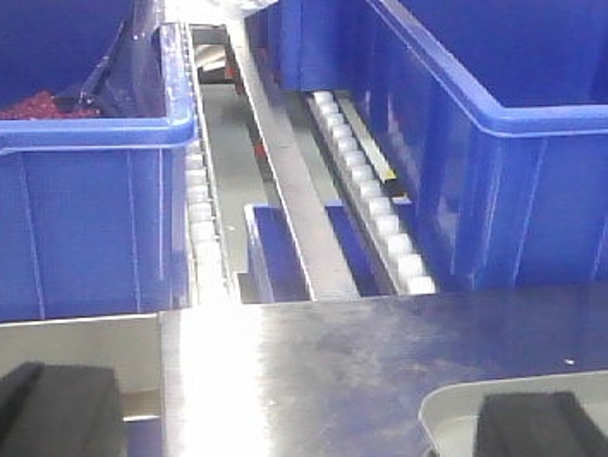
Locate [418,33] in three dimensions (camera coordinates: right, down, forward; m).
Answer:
(0.097, -0.168, 0.737)

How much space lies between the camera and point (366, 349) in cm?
55.6

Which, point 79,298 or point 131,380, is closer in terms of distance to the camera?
point 79,298

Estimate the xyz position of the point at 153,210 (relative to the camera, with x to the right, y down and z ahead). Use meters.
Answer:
(-0.102, -0.012, 0.566)

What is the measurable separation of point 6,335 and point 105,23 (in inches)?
18.78

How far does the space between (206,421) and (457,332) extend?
0.194 meters

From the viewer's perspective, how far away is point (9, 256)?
0.564 meters

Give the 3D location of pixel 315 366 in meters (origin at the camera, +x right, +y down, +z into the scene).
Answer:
(0.006, 0.088, 0.536)

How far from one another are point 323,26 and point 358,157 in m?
0.207

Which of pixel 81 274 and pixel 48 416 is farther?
pixel 81 274

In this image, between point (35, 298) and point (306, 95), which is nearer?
point (35, 298)

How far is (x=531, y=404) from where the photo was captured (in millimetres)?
113

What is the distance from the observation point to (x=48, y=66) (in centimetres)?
95.5

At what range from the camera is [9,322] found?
0.592m

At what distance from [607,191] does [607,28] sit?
19.45 inches

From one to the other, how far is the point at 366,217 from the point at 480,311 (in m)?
0.245

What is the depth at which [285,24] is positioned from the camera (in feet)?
3.414

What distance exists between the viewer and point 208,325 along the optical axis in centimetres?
57.8

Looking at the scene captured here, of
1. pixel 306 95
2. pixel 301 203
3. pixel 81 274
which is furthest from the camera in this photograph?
pixel 306 95

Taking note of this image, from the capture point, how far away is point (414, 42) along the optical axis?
72.6 centimetres

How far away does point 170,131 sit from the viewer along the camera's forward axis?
0.538 meters

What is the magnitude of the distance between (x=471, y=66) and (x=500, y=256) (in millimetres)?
456

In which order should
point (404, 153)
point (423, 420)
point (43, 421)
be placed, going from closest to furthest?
point (43, 421) < point (423, 420) < point (404, 153)
